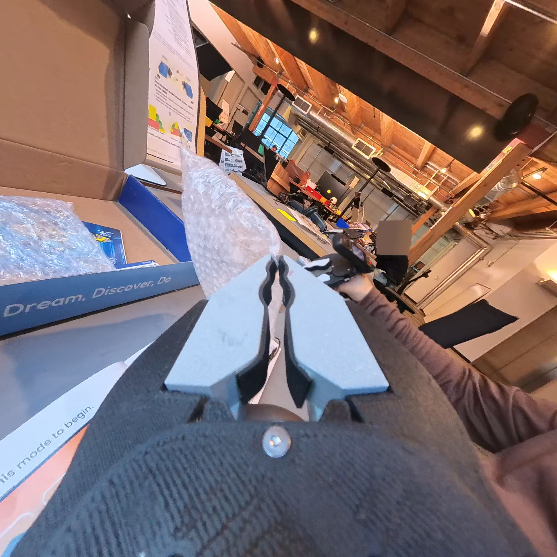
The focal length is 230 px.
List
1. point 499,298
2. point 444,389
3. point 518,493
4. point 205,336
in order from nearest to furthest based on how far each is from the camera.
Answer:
point 205,336
point 518,493
point 444,389
point 499,298

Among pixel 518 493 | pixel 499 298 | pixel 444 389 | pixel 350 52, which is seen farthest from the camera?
pixel 499 298

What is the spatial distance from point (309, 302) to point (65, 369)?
0.703ft

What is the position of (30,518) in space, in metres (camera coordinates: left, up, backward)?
(0.123, -0.119, -0.116)

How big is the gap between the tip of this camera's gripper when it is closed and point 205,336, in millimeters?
84

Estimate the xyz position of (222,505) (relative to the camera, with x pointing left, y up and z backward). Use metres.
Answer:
(0.010, -0.040, -0.041)

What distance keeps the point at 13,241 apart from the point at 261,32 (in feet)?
19.37

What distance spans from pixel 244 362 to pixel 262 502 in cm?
3.3

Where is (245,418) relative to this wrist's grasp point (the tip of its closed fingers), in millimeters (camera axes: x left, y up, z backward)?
(34, -159, -88)

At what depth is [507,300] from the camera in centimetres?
486.3

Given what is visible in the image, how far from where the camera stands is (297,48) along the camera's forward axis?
3.99m

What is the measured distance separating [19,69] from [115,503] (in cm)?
45.4

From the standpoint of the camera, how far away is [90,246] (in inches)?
10.46

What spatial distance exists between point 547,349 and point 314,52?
23.902 ft

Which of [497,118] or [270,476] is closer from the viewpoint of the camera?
[270,476]

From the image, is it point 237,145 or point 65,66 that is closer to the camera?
point 65,66

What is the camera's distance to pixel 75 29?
304mm

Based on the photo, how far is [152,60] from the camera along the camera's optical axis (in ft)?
1.54

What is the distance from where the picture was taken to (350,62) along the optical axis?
368.7 centimetres

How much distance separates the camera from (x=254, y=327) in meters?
0.08

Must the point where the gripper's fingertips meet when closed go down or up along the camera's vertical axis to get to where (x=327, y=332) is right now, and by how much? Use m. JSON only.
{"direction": "down", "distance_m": 0.034}

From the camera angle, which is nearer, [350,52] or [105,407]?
[105,407]

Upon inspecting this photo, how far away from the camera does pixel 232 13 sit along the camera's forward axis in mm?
4342

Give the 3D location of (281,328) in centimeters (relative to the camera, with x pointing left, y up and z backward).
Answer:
(-0.6, -9.3, -43.4)

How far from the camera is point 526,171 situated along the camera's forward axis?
4248 millimetres

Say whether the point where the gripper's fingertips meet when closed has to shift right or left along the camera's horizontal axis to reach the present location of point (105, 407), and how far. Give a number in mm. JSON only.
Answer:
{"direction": "left", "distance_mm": 44}

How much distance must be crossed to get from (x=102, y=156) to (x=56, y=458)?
408 mm
